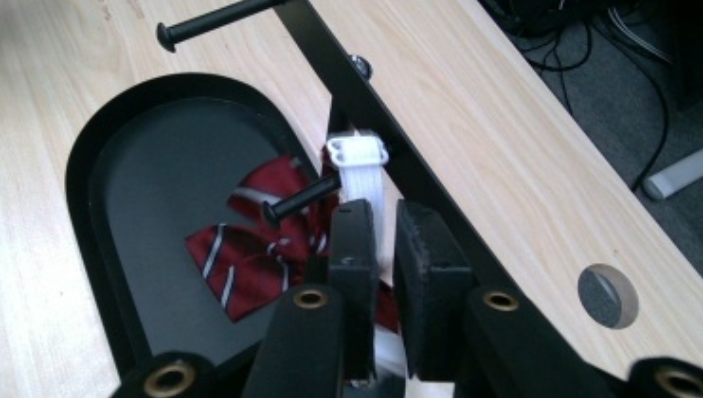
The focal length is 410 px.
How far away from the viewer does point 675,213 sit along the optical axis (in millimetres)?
1199

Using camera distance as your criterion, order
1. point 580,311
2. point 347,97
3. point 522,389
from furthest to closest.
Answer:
point 580,311 > point 347,97 > point 522,389

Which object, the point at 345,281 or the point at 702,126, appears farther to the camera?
the point at 702,126

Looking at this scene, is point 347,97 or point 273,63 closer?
point 347,97

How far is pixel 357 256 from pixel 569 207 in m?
0.322

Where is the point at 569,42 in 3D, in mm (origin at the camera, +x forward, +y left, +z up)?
(1409, -736, 529)

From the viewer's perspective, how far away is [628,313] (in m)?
0.319

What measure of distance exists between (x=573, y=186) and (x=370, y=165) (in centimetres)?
31.6

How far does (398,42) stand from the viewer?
39.0 centimetres

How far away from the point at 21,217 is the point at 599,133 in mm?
1417

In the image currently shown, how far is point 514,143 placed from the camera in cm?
36.3

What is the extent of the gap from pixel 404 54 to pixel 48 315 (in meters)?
0.345

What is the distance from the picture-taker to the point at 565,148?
369 mm

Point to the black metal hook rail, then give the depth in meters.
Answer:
(370, 103), 0.118 meters

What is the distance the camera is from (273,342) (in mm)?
60

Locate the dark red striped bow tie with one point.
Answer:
(252,245)

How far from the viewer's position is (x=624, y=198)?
1.173 feet

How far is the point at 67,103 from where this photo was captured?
1.032 ft

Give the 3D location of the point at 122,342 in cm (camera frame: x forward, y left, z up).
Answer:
(24.7, 14.1, -8.8)
